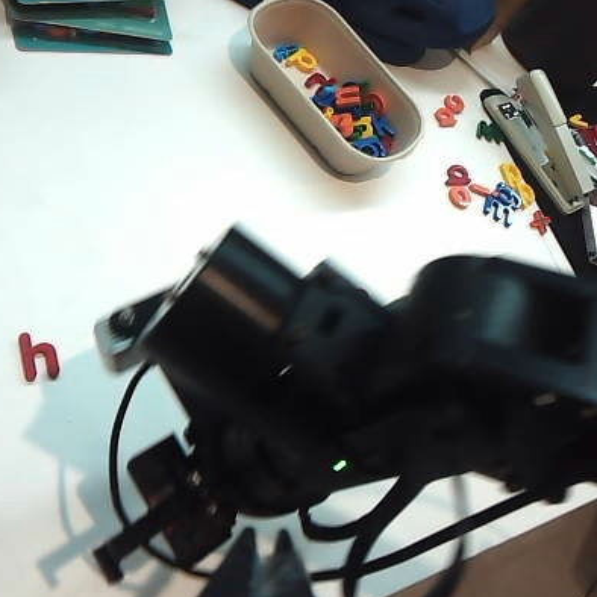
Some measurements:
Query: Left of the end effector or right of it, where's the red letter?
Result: left
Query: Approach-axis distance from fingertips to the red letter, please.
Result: around 30.3cm
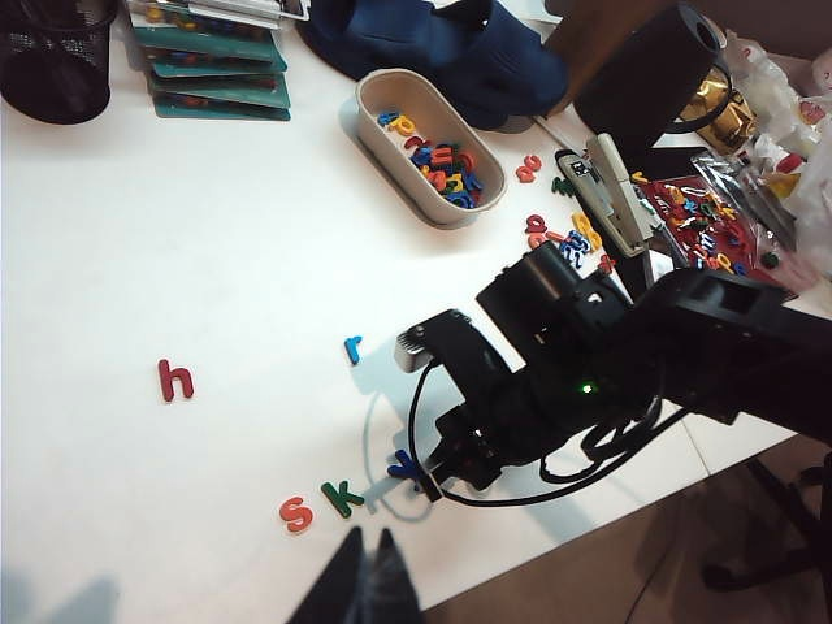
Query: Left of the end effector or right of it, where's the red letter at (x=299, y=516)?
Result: left
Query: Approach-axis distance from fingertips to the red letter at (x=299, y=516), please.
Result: around 24.5cm
